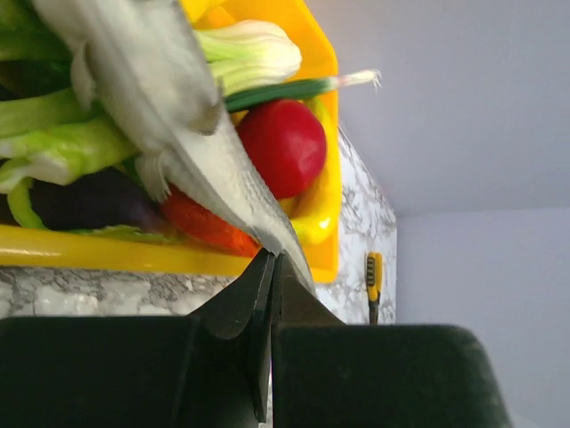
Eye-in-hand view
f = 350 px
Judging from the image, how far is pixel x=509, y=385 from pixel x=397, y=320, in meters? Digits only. 0.241
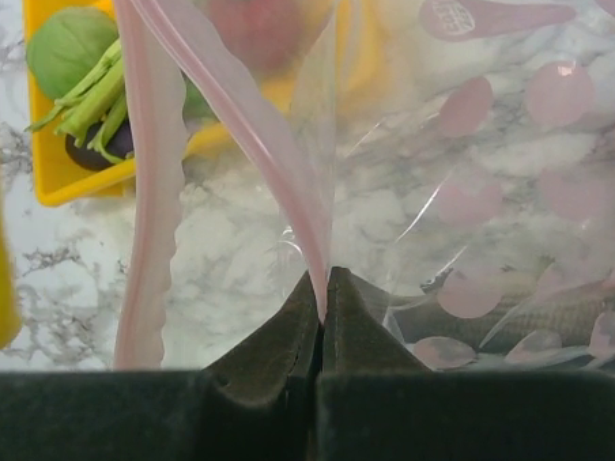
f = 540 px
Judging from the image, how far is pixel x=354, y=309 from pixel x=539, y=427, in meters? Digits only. 0.082
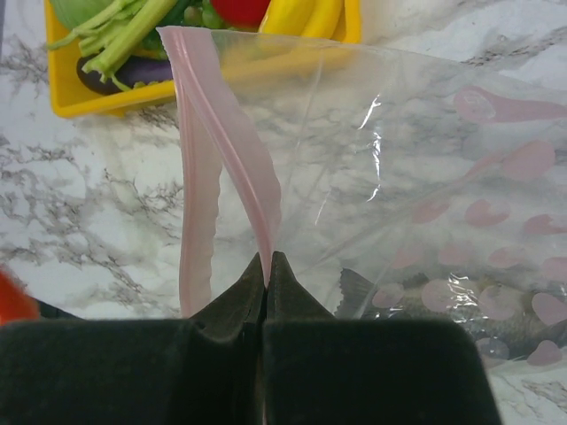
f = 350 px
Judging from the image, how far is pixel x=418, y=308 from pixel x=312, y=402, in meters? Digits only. 0.332
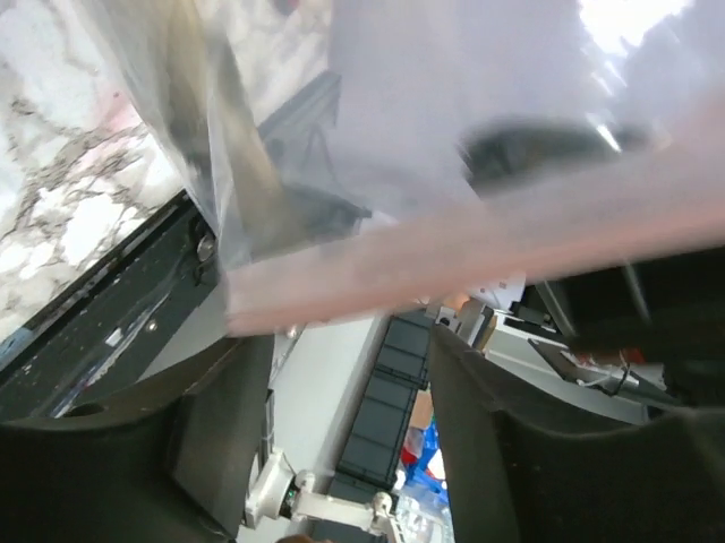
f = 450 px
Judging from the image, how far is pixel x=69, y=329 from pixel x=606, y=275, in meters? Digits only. 0.351
